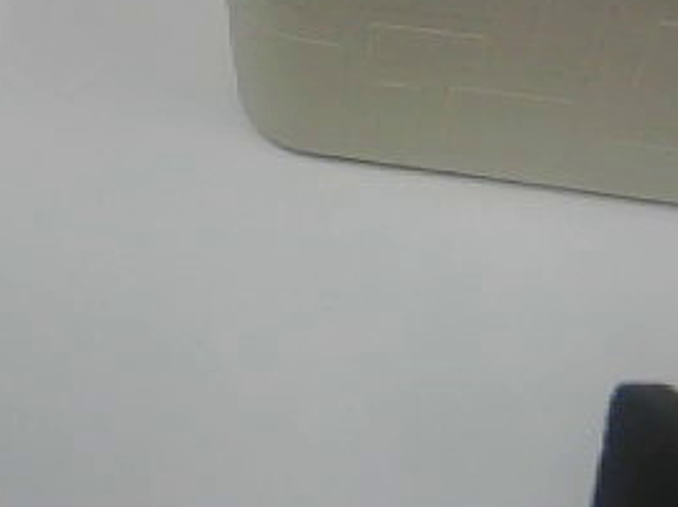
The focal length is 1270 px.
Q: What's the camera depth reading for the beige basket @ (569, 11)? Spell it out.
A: three hundred sixty-six millimetres
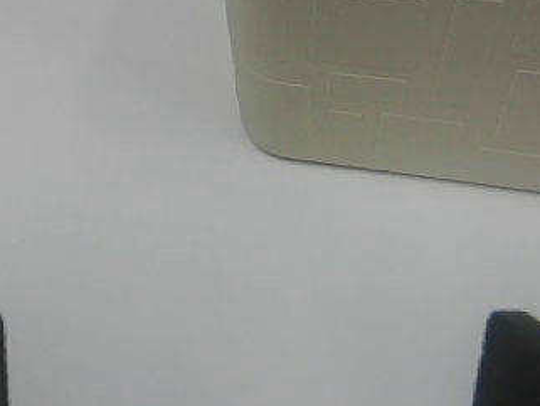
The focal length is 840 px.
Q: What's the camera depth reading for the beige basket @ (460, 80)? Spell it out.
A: three hundred seventy-three millimetres
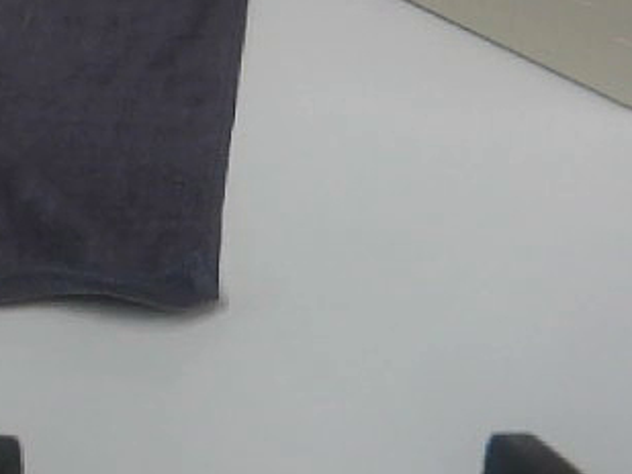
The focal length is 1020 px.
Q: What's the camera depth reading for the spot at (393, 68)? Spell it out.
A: five hundred fifty-two millimetres
